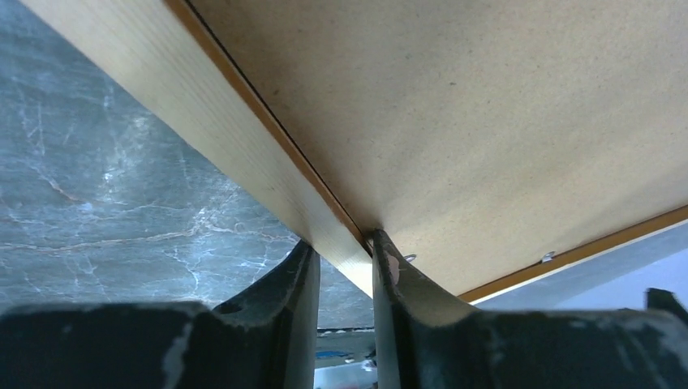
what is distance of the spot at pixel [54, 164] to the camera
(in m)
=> 0.086
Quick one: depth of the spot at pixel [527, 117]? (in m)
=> 0.113
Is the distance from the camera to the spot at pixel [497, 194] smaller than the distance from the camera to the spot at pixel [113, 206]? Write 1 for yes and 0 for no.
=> 0
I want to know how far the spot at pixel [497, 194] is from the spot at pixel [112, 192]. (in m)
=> 0.142
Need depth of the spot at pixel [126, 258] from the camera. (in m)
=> 0.128
